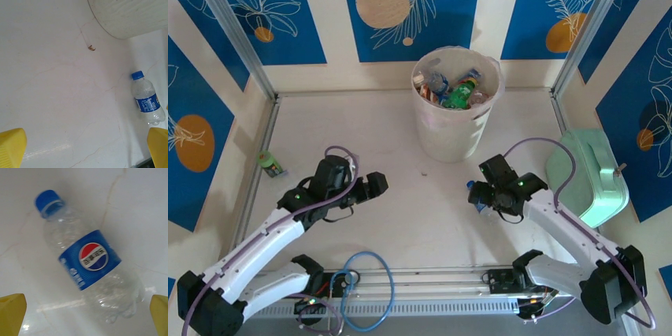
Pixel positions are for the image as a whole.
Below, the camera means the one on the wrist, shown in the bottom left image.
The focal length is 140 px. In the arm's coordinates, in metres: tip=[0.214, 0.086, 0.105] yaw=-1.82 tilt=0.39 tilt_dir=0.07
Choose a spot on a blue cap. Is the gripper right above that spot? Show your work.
Blue cap: at (48, 201)
Spot straight below the gripper: (93, 284)
Gap right in the image ~ -0.052 m
Gap up in the image ~ 0.083 m
Image right, in the arm's axes = (cos(yaw), sin(yaw)) = (cos(-1.82), sin(-1.82)) = (-0.247, -0.969)
Image up, in the arm's axes = (-sin(yaw), cos(yaw)) = (0.969, -0.247)
Move = gap right * image right + gap up * image up = -0.052 * (-0.247, -0.969) + 0.083 * (0.969, -0.247) = (0.093, 0.030) m
Target = tip + move = (0.214, 0.086) + (0.093, 0.030) = (0.307, 0.116) m
Distance to move = sqrt(0.093**2 + 0.030**2) = 0.098 m
Lined up (within 0.02 m)? 0.098 >= 0.02, so no
